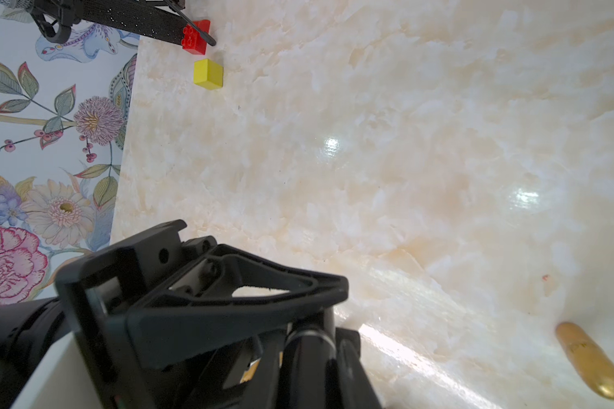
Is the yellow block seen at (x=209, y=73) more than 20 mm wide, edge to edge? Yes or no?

Yes.

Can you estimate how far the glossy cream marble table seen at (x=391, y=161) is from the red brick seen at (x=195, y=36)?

346 mm.

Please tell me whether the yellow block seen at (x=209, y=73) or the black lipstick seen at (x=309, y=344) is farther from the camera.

The yellow block.

